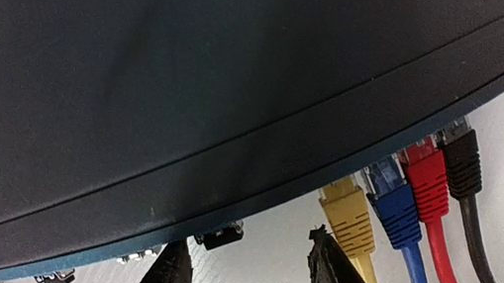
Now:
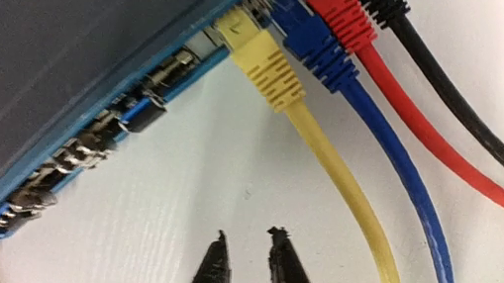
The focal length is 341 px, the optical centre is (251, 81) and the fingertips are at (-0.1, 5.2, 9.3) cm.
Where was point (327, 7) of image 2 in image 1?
[421, 181]
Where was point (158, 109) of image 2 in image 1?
[237, 234]
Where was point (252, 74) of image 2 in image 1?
[337, 227]
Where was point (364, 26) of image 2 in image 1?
[443, 202]
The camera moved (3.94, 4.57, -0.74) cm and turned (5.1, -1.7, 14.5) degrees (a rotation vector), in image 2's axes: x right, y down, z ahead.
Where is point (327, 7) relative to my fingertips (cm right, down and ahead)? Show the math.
Match in image 1: (421, 181)
Lens distortion: large, but it has little effect on this depth
Without the rotation = (421, 181) rotated by (-5.1, 1.7, -14.5) degrees = (463, 167)
Parallax in y = 167 - 7 = 160 px
Pixels from centre = 167 - 81 = 86 px
Depth = (focal length · move down - pixels from centre · move ahead) / parallax = (341 · 4.57 - 86 · (-0.74)) / 160 = (1558.37 - (-63.64)) / 160 = 1622.01 / 160 = 10.1 cm
Right of the camera = (x - centre x) · depth / focal length = (327 - 251) · 10.1 / 341 = 2.3 cm
Down from the camera = (y - centre y) · depth / focal length = (7 - 81) · 10.1 / 341 = -2.2 cm
Offset = (right, down, depth) - fingertips = (2.3, -2.2, 10.1) - (-0.1, 5.2, 9.3) = (2.4, -7.4, 0.8) cm
Would closing now pinch that exact spot? no
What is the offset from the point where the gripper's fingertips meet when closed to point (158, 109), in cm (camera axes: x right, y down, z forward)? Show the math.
Match in image 1: (237, 234)
Lens distortion: large, but it has little effect on this depth
Without the rotation = (237, 234) rotated by (-5.1, 1.7, -14.5) degrees = (291, 269)
Parallax in y = 269 - 109 = 160 px
Pixels from centre = 269 - 81 = 188 px
Depth = (focal length · move down - pixels from centre · move ahead) / parallax = (341 · 4.57 - 188 · (-0.74)) / 160 = (1558.37 - (-139.12)) / 160 = 1697.49 / 160 = 10.6 cm
Right of the camera = (x - centre x) · depth / focal length = (158 - 251) · 10.6 / 341 = -2.9 cm
Down from the camera = (y - centre y) · depth / focal length = (109 - 81) · 10.6 / 341 = 0.9 cm
Offset = (right, down, depth) - fingertips = (-2.9, 0.9, 10.6) - (-0.1, 5.2, 9.3) = (-2.8, -4.3, 1.3) cm
Would closing now pinch that exact spot? no
